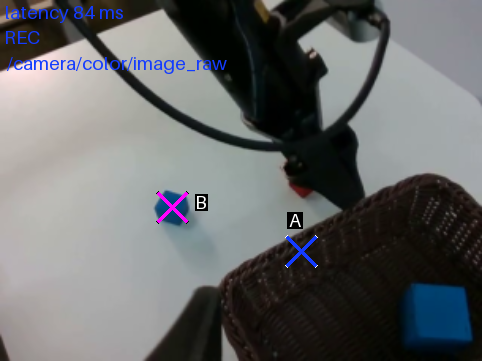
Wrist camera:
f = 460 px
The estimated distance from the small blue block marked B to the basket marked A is seven inches.
